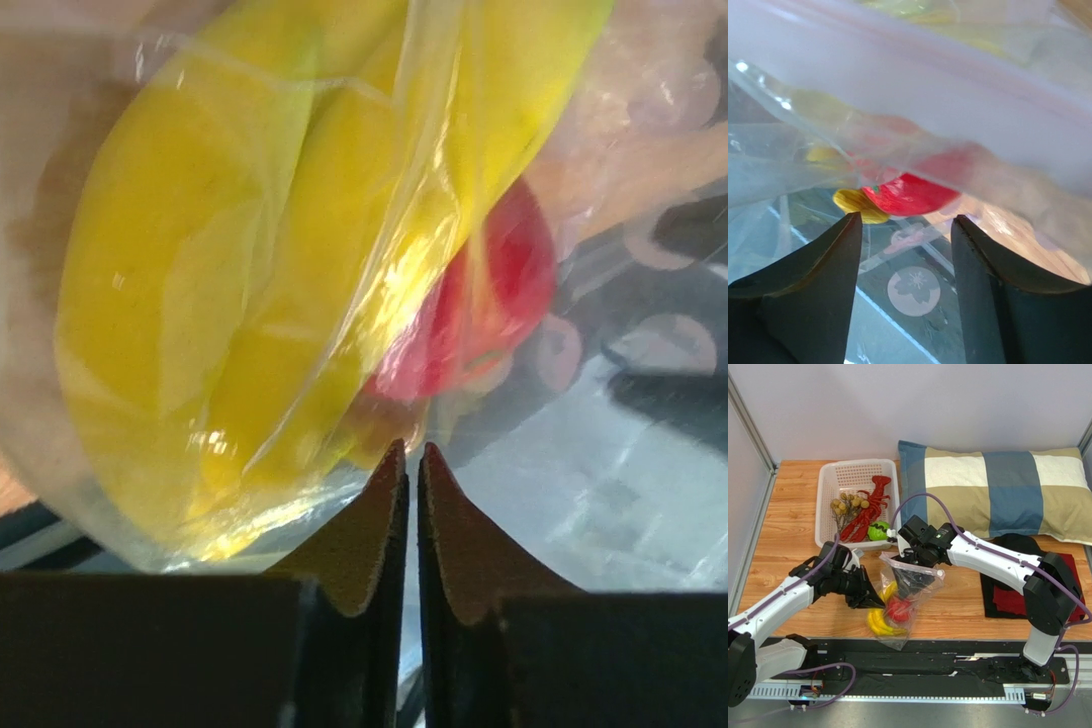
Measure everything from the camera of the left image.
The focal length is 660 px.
The distance between the lens and the banana at (217, 273) is 13.9 cm.
The spot at (182, 174) is at a depth of 13.2 cm.
Between the spot at (132, 182) and the spot at (548, 686), the one more in the foreground is the spot at (548, 686).
Relative to the camera, the spot at (288, 398) sits at a depth of 14.7 cm.
The distance from the camera to the spot at (167, 224) is 13.4 cm.
The banana at (217, 273) and the spot at (579, 607) sit about 11.9 cm from each other.
The segment joining the spot at (132, 182) and the spot at (548, 686) has a length of 12.5 cm.
In camera coordinates, the spot at (45, 460) has a depth of 19.0 cm.
